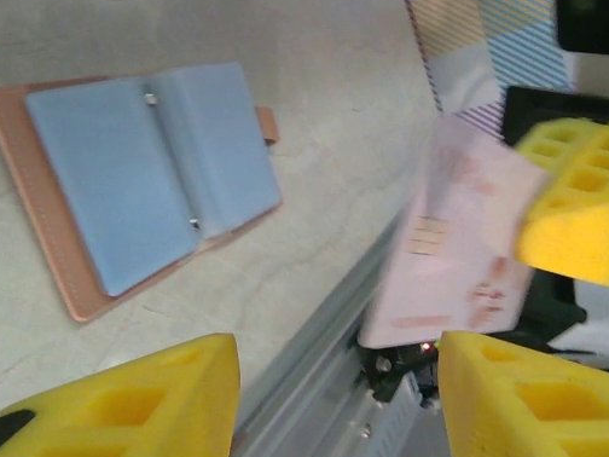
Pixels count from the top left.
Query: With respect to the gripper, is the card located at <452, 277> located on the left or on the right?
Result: right
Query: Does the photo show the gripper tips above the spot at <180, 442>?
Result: yes
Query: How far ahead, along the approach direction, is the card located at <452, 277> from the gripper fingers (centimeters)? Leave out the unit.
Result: 3.0
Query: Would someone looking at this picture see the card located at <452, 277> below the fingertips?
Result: no
